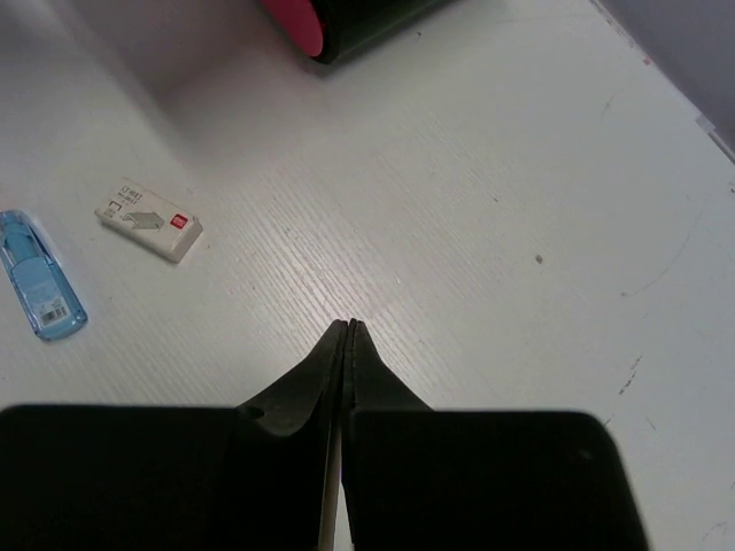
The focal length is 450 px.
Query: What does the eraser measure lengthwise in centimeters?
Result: About 5.7 cm.
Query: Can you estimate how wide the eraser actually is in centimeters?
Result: About 3.1 cm.
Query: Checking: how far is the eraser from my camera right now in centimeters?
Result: About 27.8 cm.
